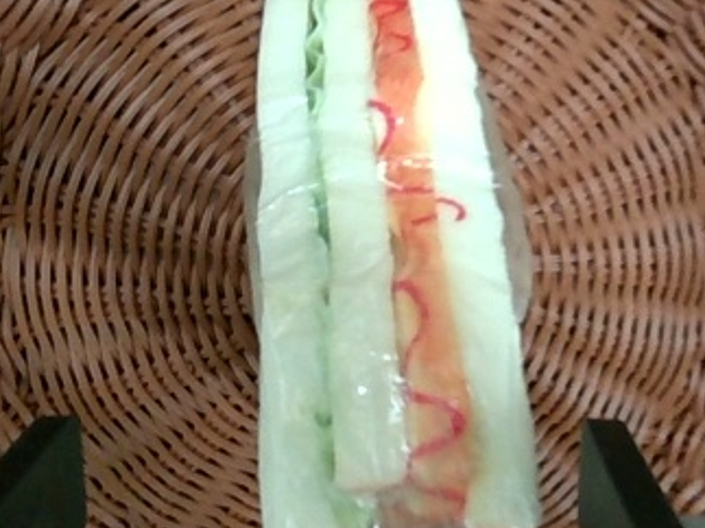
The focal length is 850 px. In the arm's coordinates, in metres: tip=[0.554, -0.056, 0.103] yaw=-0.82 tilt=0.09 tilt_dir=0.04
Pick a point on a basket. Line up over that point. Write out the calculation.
Basket: pixel (5, 228)
Spot straight below the gripper: (338, 432)
Error right in the picture ≈ -0.099 m
Error up in the picture ≈ 0.026 m
Picture right, in the arm's axes = (cos(yaw), sin(yaw)) = (cos(-0.82), sin(-0.82)) = (0.682, -0.731)
Picture up, in the arm's axes = (-sin(yaw), cos(yaw)) = (0.731, 0.682)
Move = error right * picture right + error up * picture up = -0.099 * (0.682, -0.731) + 0.026 * (0.731, 0.682) = (-0.049, 0.090) m
Goal = tip + move = (0.554, -0.056) + (-0.049, 0.090) = (0.505, 0.034) m
Length of the move = sqrt((-0.049)^2 + 0.090^2) = 0.102 m
Lined up before the move (within 0.02 m)? 0.102 >= 0.02, so no
